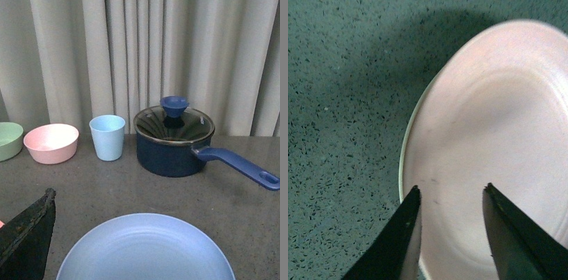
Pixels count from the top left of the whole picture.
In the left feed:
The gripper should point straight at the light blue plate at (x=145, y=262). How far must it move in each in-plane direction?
The move is 8 mm to the left and 270 mm down.
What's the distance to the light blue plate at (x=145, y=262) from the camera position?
Roughly 385 mm from the viewpoint.
